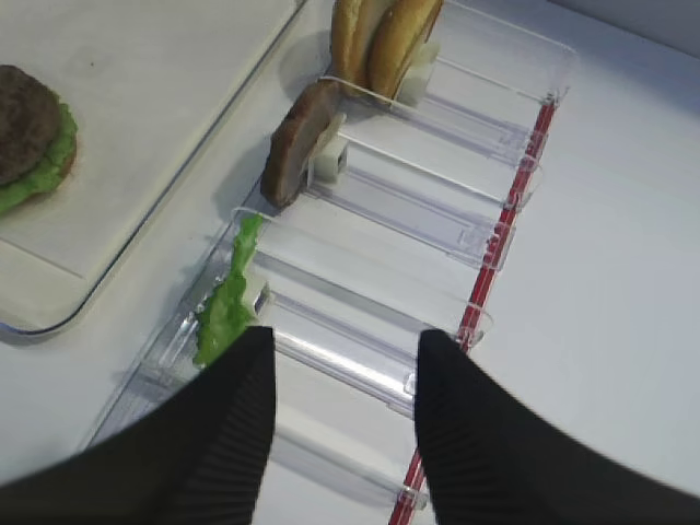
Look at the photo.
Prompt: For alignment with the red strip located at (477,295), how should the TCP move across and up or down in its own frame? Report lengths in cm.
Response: To center the red strip located at (477,295) on the tool axis, the gripper moves 8.9 cm to the right and 10.3 cm down.

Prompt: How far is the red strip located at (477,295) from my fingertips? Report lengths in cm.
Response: From the end effector fingertips to the red strip located at (477,295) it is 26.8 cm.

